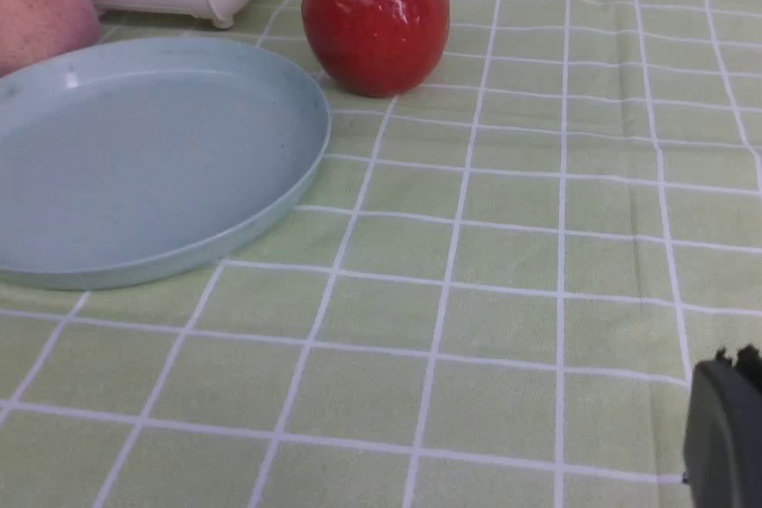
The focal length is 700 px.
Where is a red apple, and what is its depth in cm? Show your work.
Location: (376, 22)
Endpoints: (303, 24), (449, 24)
Apparent size = 449 − 303 = 146 px
True size ≈ 7.7 cm
Depth = focal length × true size / apparent size = 700 × 7.7 / 146 = 36.9 cm
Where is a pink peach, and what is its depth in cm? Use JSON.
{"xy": [16, 9], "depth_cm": 35.6}
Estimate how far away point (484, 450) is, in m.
0.235
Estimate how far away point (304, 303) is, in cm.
28.3
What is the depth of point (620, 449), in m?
0.235
